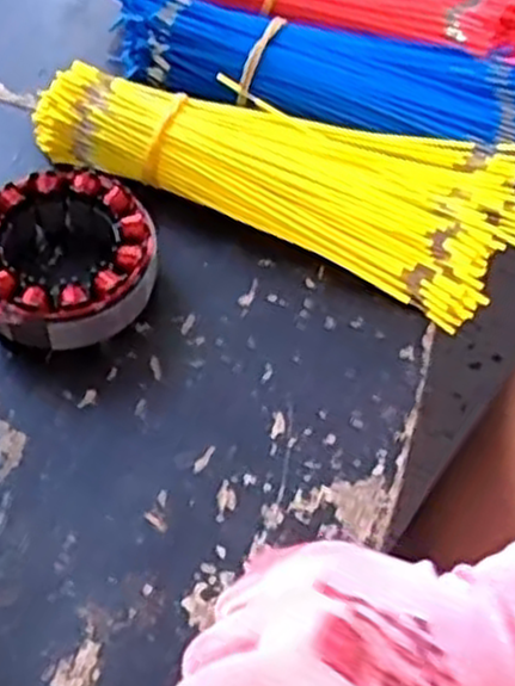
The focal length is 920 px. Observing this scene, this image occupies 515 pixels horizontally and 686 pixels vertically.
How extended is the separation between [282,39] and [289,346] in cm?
18.0

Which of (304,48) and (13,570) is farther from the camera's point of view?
(304,48)

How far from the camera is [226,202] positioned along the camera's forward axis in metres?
0.46

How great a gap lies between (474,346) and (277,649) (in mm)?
894

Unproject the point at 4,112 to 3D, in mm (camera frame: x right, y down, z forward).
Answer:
(-144, -131, 505)

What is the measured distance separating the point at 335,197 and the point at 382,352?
0.259 feet

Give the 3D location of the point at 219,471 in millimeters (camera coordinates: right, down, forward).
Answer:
(-17, 55, 395)

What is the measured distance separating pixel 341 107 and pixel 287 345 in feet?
0.45

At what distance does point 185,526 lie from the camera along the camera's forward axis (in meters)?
0.38

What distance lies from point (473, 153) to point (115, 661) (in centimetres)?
29.5

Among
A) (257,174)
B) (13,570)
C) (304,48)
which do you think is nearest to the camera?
(13,570)

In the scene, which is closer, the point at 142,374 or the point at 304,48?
the point at 142,374

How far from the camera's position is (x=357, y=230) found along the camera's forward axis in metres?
0.45

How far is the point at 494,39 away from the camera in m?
0.52

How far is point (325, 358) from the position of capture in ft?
1.42

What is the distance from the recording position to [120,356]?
1.396ft

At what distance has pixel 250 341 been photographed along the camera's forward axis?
0.44 m

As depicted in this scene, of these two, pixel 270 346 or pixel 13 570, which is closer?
pixel 13 570

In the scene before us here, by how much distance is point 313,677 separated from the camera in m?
0.26

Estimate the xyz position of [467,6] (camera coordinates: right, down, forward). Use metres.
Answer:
(0.121, -0.194, 0.527)

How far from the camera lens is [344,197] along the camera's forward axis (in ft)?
1.47

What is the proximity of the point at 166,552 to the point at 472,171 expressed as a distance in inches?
9.44

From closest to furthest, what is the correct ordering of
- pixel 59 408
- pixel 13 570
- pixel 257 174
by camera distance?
1. pixel 13 570
2. pixel 59 408
3. pixel 257 174
